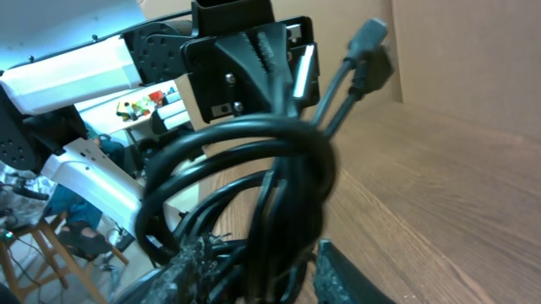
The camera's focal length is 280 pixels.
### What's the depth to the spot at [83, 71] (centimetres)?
About 30.2 cm.

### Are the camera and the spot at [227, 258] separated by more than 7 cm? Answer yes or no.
Yes

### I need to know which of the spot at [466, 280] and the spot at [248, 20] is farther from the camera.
That's the spot at [466, 280].

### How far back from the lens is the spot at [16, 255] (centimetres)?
It's 171.7 cm away.

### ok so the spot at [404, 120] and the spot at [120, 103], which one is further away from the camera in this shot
That's the spot at [120, 103].

